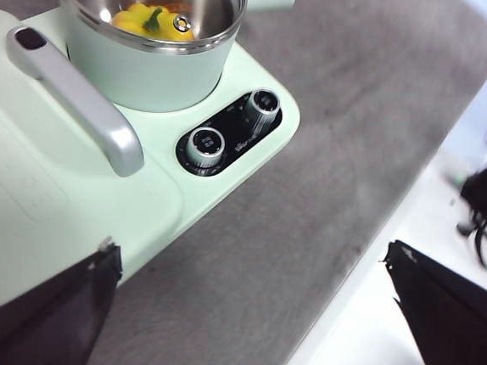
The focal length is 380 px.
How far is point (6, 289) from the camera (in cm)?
24.2
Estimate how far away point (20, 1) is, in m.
0.451
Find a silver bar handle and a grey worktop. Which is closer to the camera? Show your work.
Silver bar handle: at (79, 98), depth ≈ 27.8 cm
Grey worktop: at (360, 110), depth ≈ 54.1 cm
Comparison: 27.8 < 54.1
Closer to the camera: silver bar handle
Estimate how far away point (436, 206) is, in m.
0.499
